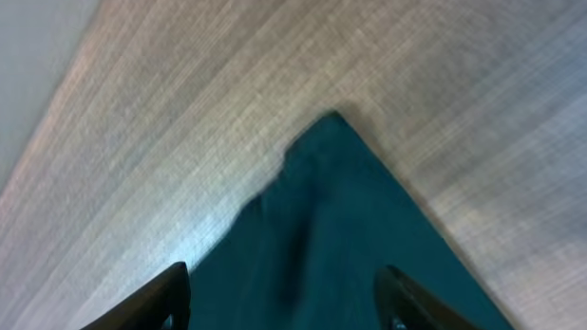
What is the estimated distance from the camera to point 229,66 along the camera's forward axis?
176 mm

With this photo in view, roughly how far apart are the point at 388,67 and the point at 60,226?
10.80 inches

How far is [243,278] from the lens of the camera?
18.1cm

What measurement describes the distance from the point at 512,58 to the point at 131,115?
8.53 inches

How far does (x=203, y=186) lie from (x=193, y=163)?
0.016 metres

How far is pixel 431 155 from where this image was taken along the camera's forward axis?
13.8 centimetres

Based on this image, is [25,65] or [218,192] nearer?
[218,192]

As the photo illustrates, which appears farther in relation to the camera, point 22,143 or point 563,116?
point 22,143

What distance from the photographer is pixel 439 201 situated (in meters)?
0.138

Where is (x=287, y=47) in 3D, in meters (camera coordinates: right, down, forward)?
(-0.003, -0.062, 0.162)

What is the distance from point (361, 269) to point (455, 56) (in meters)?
0.108

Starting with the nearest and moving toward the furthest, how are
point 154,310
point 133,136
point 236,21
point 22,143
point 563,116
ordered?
point 154,310 → point 563,116 → point 236,21 → point 133,136 → point 22,143

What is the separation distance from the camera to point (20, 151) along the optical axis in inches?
10.25

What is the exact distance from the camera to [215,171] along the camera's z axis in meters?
0.184

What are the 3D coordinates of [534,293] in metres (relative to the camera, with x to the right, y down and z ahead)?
(0.098, 0.053, 0.126)

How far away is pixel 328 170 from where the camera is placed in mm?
156

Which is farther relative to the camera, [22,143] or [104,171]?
[22,143]

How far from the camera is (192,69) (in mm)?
186

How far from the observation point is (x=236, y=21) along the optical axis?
6.80 inches

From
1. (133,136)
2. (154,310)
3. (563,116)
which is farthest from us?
(133,136)

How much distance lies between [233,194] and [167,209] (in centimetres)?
5.3

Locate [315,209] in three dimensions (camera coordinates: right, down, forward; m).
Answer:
(0.012, 0.023, 0.161)

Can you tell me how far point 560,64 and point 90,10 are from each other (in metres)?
0.274
